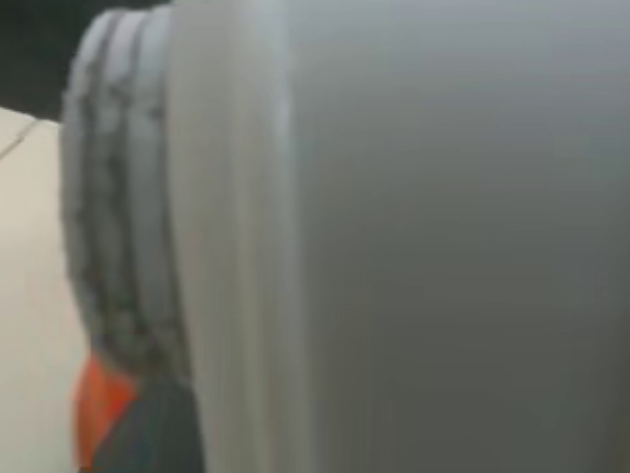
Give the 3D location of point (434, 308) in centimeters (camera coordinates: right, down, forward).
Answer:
(0.7, 0.4, 4.8)

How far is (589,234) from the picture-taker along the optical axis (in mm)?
48

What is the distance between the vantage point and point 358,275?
47 millimetres

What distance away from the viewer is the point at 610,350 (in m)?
0.050

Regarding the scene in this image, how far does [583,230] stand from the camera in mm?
48

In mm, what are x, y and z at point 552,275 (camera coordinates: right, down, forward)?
(14, 2, 48)

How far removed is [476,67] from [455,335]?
0.016 meters

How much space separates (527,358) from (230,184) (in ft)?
0.067

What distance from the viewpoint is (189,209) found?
0.051 m

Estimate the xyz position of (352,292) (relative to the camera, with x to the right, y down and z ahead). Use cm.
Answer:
(0.2, 0.3, 4.8)

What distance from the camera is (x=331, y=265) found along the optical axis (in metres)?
0.047

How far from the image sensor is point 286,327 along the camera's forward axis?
0.048m

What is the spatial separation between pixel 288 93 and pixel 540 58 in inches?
0.60

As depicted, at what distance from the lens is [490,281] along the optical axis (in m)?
0.048

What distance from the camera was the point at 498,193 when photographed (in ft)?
0.156

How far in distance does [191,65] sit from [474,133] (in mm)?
18
